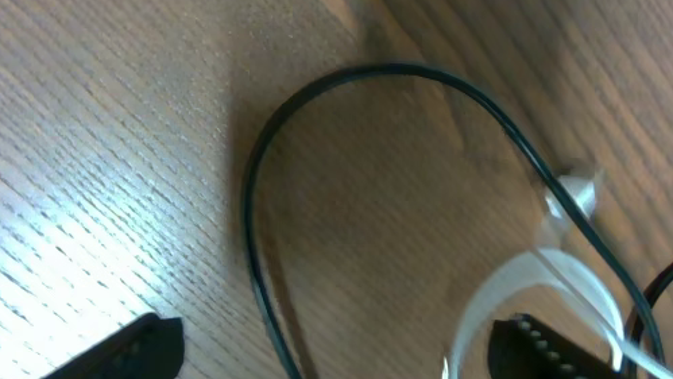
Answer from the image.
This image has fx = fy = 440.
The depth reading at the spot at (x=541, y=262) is 7.6 inches.
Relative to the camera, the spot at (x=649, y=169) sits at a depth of 7.9 inches.
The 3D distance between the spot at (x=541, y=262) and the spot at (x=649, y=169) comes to 2.7 inches.
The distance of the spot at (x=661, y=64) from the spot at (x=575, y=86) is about 1.8 inches.
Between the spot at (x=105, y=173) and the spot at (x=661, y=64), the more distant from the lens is the spot at (x=661, y=64).
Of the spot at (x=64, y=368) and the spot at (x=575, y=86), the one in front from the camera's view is the spot at (x=64, y=368).
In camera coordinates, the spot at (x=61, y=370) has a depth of 2.7 inches.
